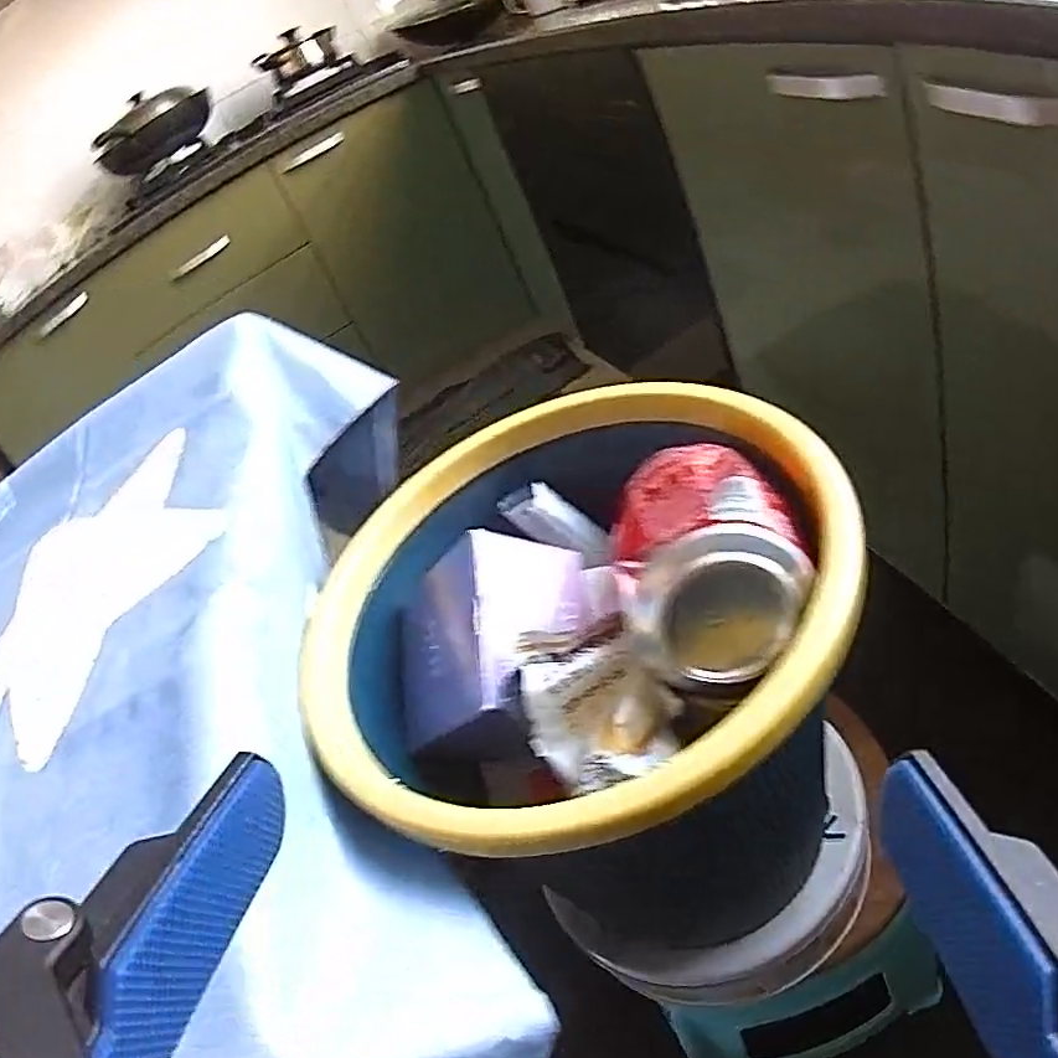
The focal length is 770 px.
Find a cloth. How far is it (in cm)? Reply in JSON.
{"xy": [26, 707], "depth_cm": 28.3}
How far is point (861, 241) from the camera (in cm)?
62.8
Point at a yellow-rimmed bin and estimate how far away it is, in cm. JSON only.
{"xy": [715, 853], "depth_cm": 30.6}
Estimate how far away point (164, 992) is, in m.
0.068
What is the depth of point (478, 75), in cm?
117.7
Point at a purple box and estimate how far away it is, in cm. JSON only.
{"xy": [495, 589], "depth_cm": 29.6}
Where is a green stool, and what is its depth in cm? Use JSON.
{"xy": [901, 959], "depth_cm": 49.5}
